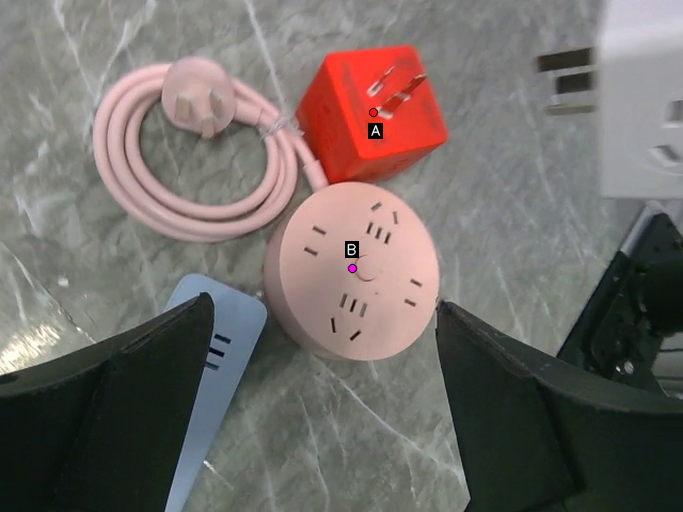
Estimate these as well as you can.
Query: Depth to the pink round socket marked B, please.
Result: 22.7 cm.
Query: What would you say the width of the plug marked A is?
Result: 7.9 cm.
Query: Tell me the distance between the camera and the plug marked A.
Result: 21.6 cm.
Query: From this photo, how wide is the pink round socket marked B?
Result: 10.3 cm.
